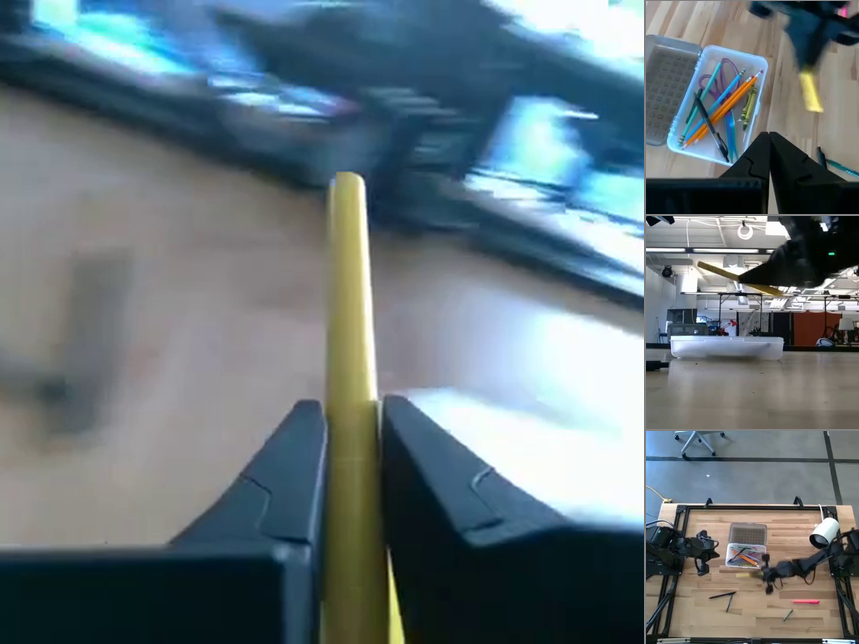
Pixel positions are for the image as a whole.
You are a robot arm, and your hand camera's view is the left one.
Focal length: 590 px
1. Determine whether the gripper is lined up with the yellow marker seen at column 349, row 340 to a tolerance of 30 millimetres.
Yes.
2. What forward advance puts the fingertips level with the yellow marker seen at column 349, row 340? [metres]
0.005 metres.
